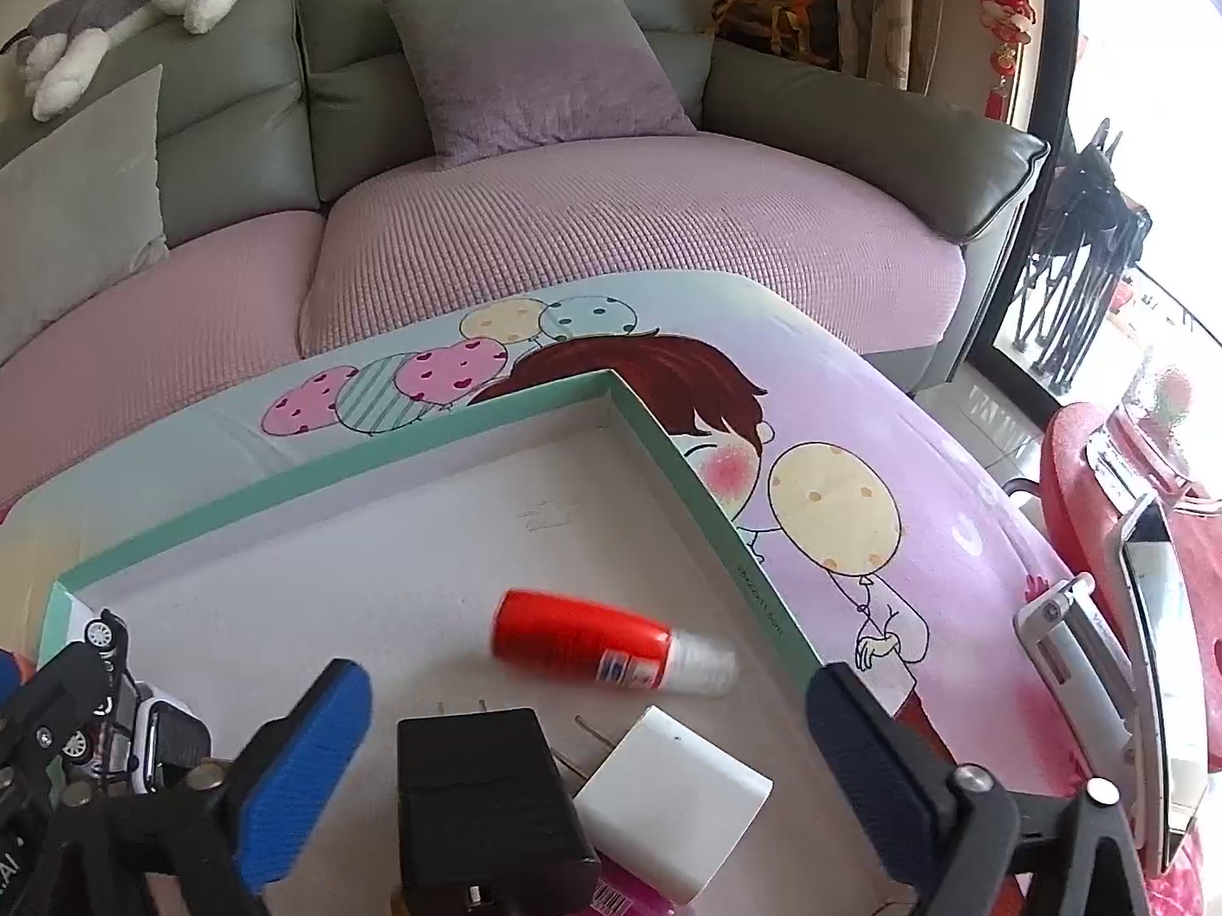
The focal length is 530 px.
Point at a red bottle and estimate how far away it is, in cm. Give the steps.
Position in the image: (575, 639)
Opposite edges: (607, 685), (624, 608)
Apparent span = √((624 − 607)² + (685 − 608)²) = 79 px
Actual span ≈ 2.4 cm
Depth = focal length × actual span / apparent span = 530 × 2.4 / 79 = 16.1 cm
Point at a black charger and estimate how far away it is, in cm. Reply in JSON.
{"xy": [489, 808], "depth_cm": 10.3}
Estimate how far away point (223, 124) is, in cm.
54.0
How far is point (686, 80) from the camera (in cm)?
75.2
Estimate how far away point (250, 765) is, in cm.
6.7
